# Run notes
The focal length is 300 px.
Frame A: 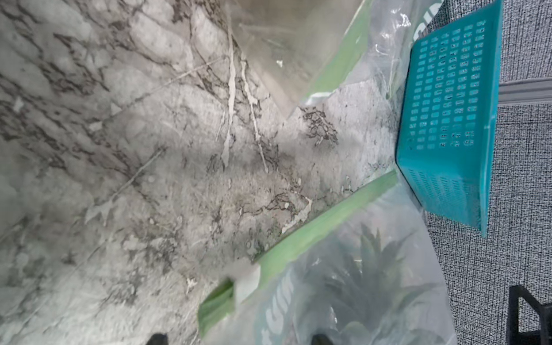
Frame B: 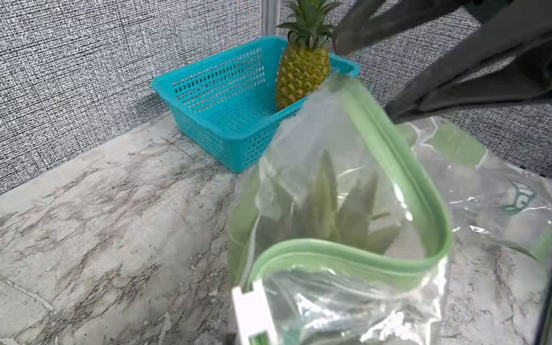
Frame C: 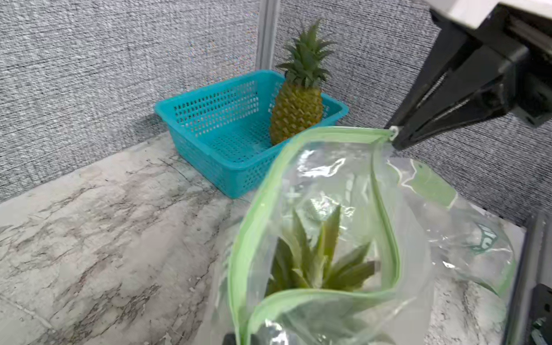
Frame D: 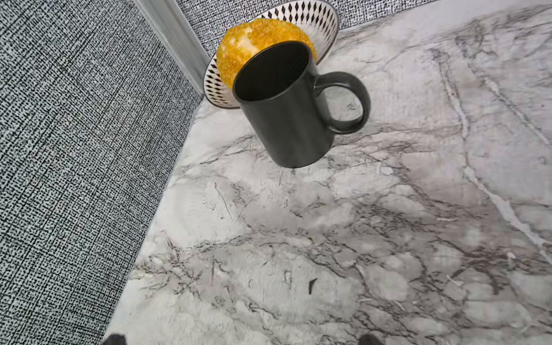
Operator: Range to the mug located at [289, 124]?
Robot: 11.4 inches
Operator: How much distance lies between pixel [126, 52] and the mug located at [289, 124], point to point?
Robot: 13.8 inches
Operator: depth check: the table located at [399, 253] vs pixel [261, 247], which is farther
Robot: pixel [261, 247]
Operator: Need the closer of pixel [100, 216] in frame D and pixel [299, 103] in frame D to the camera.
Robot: pixel [299, 103] in frame D
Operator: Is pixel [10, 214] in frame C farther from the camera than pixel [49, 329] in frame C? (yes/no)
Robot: yes
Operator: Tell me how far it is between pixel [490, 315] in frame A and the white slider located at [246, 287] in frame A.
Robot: 29.1 inches
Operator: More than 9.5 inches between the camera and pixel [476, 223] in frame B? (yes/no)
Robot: yes
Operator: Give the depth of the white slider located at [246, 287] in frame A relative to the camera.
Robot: 7.2 inches
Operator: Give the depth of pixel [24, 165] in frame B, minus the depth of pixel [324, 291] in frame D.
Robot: 9.8 inches
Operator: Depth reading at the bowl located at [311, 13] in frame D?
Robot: 18.1 inches
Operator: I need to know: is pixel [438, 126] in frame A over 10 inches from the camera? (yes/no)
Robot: yes
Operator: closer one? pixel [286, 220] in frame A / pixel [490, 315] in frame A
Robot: pixel [286, 220] in frame A
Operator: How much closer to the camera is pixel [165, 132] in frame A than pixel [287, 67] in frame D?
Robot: 7.4 inches
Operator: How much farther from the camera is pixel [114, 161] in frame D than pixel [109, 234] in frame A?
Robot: 12.9 inches
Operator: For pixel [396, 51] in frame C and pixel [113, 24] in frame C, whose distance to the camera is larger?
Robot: pixel [396, 51] in frame C
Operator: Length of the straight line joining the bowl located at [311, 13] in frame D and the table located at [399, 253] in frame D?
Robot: 14.0 inches
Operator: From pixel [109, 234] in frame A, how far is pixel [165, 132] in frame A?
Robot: 1.9 inches
